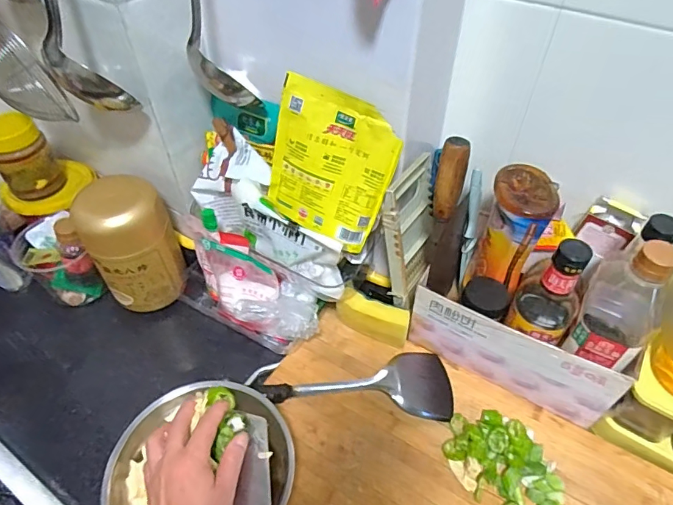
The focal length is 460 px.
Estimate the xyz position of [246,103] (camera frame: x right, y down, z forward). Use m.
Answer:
(-0.110, -0.181, 0.562)

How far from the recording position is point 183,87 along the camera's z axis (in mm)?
580

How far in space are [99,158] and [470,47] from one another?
0.547 meters

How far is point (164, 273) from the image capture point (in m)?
0.644

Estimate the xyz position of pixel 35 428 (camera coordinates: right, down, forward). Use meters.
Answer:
(-0.377, 0.220, 0.578)

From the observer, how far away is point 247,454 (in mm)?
450

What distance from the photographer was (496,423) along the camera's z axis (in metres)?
0.543

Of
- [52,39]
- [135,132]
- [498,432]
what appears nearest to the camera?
[52,39]

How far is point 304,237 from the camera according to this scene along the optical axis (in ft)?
1.753

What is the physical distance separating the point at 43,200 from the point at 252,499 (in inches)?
20.98

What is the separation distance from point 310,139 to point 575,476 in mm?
480

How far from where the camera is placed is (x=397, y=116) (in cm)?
49.6

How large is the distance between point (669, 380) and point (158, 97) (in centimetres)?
67.2

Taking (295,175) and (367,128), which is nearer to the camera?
(367,128)

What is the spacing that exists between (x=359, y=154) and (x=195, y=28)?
22.0cm

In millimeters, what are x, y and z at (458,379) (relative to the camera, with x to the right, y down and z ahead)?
(158, 164, 602)

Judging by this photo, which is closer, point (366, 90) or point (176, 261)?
point (366, 90)

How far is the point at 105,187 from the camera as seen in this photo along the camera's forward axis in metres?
0.584

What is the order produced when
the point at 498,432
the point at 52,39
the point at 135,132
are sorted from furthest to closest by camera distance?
the point at 135,132
the point at 498,432
the point at 52,39

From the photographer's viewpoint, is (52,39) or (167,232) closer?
(52,39)

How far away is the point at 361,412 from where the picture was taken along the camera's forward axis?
1.869 ft

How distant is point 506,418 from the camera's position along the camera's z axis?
56.0 cm

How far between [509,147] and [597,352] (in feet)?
0.923
